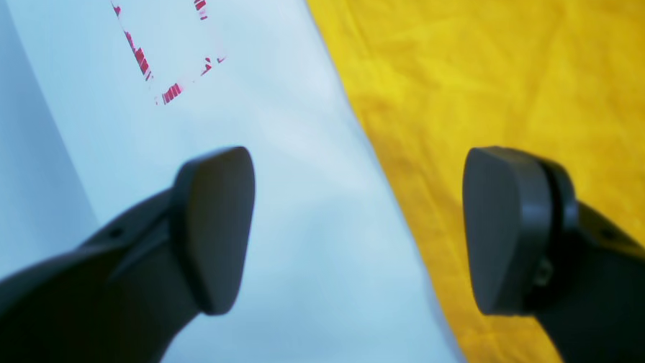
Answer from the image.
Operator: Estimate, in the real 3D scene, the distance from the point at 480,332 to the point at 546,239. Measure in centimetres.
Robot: 15
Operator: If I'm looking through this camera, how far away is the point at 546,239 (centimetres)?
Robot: 7
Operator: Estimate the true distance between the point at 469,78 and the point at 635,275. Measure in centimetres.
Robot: 14
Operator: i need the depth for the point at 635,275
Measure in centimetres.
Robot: 6
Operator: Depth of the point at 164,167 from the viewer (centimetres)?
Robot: 33
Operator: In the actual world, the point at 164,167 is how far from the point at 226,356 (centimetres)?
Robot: 16
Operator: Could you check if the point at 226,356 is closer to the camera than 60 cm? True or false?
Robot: True.
